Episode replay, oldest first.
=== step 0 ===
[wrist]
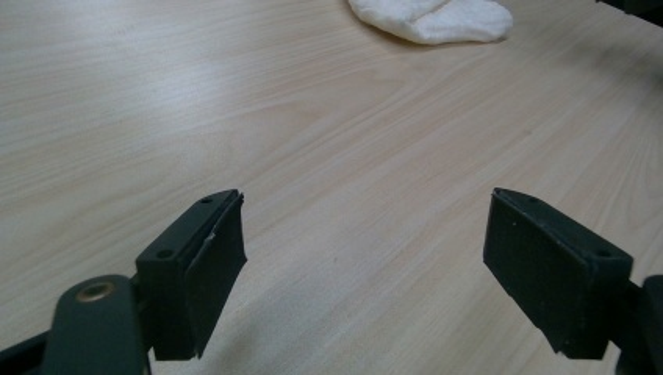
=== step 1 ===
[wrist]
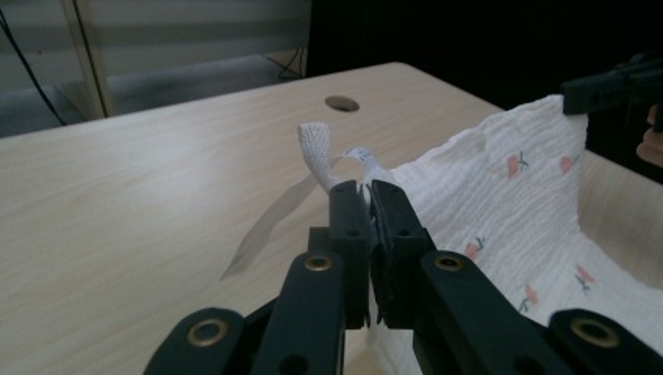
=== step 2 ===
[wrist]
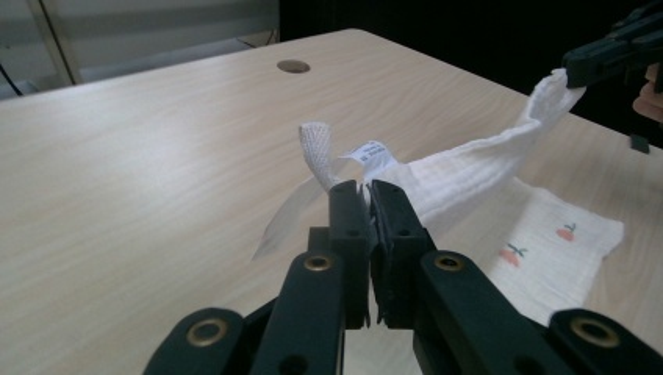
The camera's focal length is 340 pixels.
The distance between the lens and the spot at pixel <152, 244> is 23.8 centimetres.
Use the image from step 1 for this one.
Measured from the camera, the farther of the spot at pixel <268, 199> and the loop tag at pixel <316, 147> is the spot at pixel <268, 199>.
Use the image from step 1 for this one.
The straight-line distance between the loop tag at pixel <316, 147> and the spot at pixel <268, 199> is 18.1 centimetres.
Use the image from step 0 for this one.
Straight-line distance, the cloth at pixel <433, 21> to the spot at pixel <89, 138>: 27.5 centimetres.
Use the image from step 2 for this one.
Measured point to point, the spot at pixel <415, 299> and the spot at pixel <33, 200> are 30.2 centimetres apart.
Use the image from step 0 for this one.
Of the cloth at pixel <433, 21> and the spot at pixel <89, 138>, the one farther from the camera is the cloth at pixel <433, 21>.
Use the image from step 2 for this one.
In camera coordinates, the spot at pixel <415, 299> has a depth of 7.6 centimetres.
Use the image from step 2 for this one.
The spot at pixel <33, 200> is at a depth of 25.4 centimetres.
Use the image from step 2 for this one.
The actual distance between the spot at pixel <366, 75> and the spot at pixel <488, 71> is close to 77.3 centimetres.
